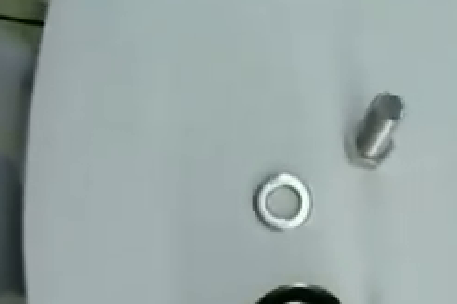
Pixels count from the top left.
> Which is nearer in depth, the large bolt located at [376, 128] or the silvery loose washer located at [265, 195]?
The large bolt
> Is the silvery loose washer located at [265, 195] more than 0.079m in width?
No
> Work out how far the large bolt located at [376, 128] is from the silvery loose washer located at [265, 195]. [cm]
8.4cm
